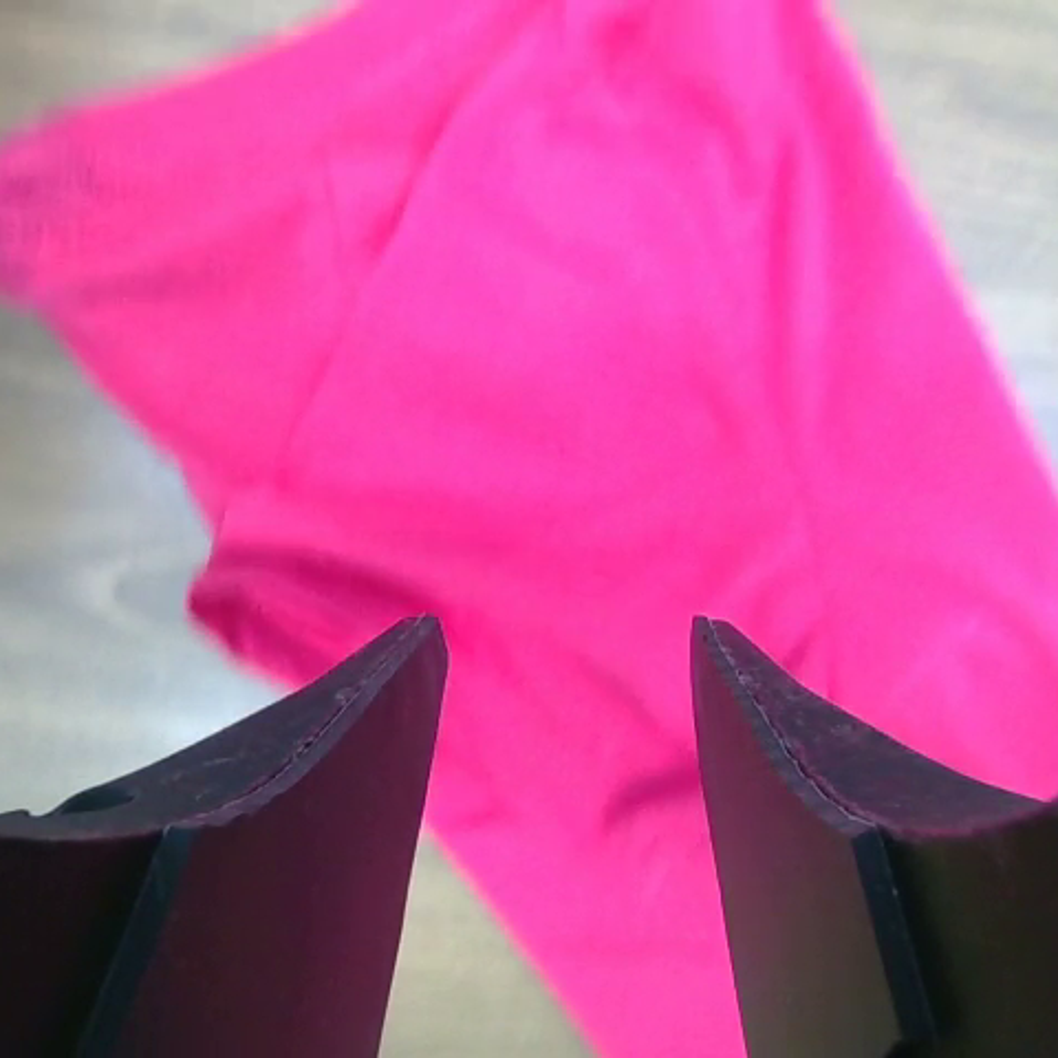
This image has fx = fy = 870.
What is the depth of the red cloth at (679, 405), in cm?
24.6
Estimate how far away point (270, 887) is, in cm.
7.3
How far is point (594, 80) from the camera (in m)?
0.22
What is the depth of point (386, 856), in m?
0.11
